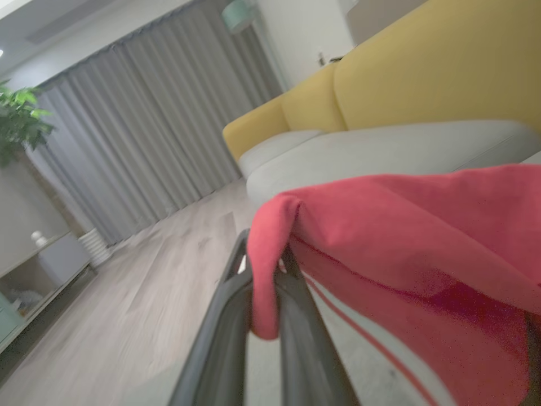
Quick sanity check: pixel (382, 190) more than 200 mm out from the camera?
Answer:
no
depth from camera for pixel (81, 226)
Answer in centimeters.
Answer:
about 307.2 cm
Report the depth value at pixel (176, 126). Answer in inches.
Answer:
about 134.3 in
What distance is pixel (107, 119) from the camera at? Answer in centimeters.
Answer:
about 324.0 cm
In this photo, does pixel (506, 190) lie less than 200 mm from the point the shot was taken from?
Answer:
yes
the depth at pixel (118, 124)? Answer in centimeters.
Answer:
about 327.5 cm
